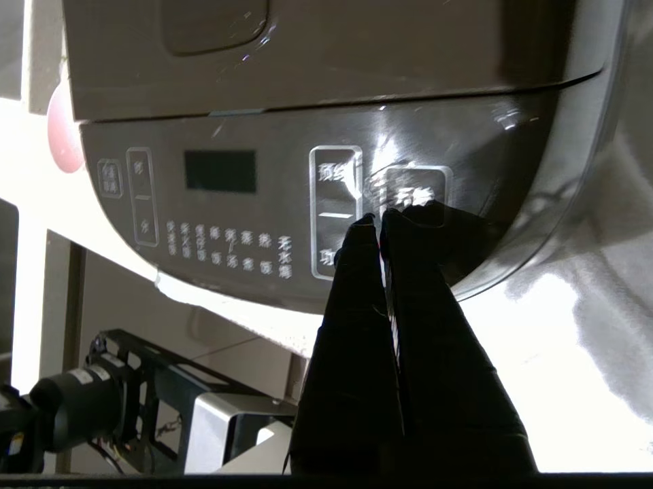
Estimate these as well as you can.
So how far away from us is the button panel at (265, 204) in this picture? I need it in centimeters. 17.2
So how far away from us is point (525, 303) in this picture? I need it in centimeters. 28.0
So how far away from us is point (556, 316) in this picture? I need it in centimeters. 27.0
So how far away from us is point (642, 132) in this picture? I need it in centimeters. 24.0
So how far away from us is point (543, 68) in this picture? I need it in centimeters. 11.2
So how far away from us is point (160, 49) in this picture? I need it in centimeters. 19.0
